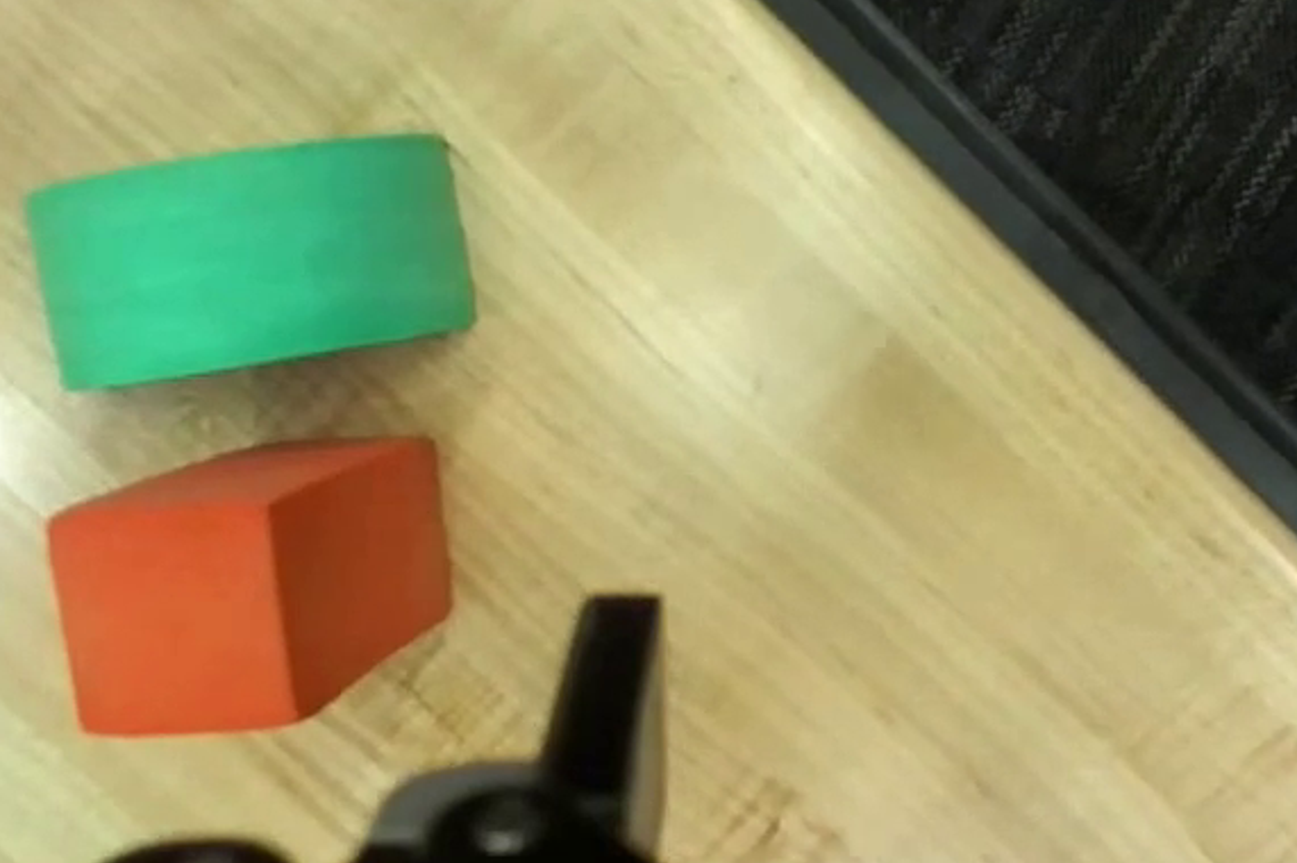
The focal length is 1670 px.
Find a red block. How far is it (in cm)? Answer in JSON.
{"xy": [253, 573], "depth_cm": 25.6}
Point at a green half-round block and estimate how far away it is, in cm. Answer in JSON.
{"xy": [253, 255], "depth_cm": 29.0}
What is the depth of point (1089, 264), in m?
1.320
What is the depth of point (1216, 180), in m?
1.294
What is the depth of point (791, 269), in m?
0.317
